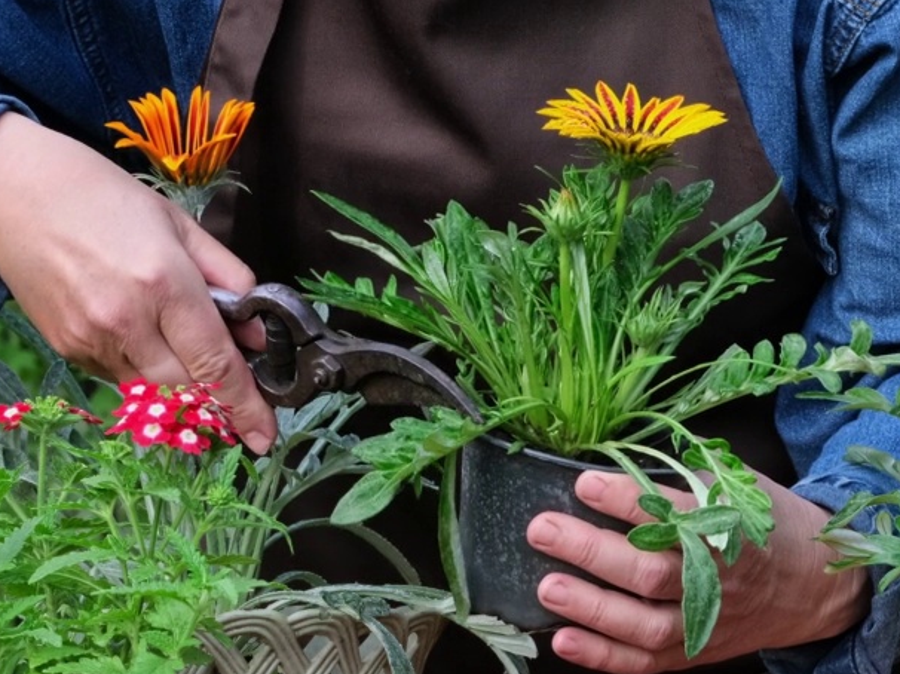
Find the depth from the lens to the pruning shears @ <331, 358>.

1.313 metres

